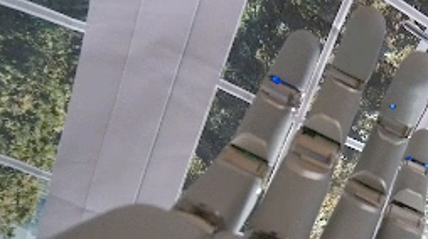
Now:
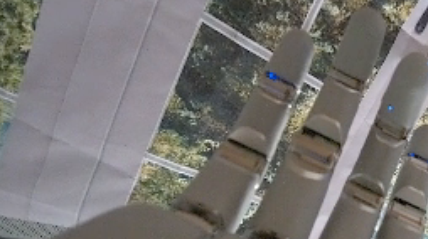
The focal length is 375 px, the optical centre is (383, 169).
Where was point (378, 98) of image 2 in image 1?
hidden
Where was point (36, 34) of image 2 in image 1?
[68, 116]
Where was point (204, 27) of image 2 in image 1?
[220, 93]
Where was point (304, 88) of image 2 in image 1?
hidden
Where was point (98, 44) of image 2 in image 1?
[124, 119]
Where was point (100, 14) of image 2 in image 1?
[125, 91]
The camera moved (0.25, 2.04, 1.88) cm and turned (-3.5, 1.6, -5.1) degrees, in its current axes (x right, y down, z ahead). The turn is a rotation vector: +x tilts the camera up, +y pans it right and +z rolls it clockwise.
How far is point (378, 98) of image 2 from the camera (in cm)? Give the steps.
In image 1: hidden, so can't triangulate
Depth ≈ 57.1 cm
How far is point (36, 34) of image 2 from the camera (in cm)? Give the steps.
In image 1: (68, 116)
Lens distortion: small, but non-square pixels can throw off triangulation
Depth ≈ 44.3 cm
